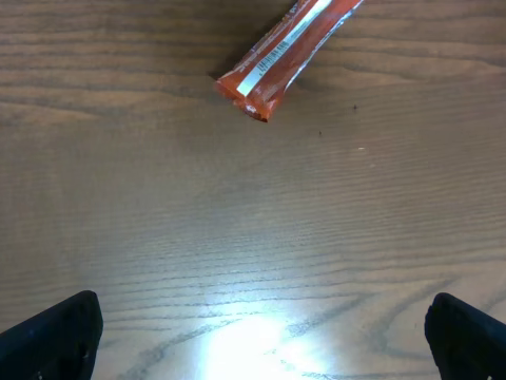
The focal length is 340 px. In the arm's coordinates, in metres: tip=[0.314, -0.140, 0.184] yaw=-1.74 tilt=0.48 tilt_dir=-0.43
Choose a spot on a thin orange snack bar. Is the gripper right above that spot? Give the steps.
Thin orange snack bar: pixel (253, 84)
Where the gripper would land: (230, 233)
Offset right in the image ~ 0.015 m
Offset up in the image ~ 0.115 m
Image right, in the arm's axes = (cos(yaw), sin(yaw)) = (cos(-1.74), sin(-1.74)) = (-0.168, -0.986)
Image up, in the arm's axes = (-sin(yaw), cos(yaw)) = (0.986, -0.168)
Move = offset right * image right + offset up * image up = 0.015 * (-0.168, -0.986) + 0.115 * (0.986, -0.168) = (0.111, -0.034) m
Target = tip + move = (0.314, -0.140) + (0.111, -0.034) = (0.425, -0.174) m
Distance to move = sqrt(0.111**2 + (-0.034)**2) = 0.116 m
Lined up (within 0.02 m)? 0.116 >= 0.02, so no
